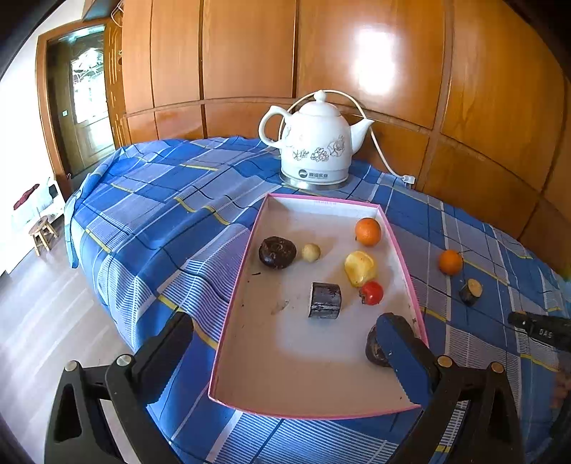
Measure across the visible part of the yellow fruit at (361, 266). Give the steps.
Physical span ≈ 3.7 cm
Endpoints: (346, 274), (374, 260)
Span in pixels = sqrt((374 - 346)^2 + (274 - 260)^2) = 31 px
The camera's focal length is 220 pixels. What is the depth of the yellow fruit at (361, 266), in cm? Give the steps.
Distance from the camera = focal length * physical span / span in pixels = 220 * 3.7 / 31 = 26.3 cm
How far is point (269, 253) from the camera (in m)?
0.251
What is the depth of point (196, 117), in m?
0.705
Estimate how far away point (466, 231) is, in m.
0.363
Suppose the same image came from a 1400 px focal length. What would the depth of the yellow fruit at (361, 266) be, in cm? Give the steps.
Distance from the camera = focal length * physical span / span in pixels = 1400 * 3.7 / 31 = 167.1 cm
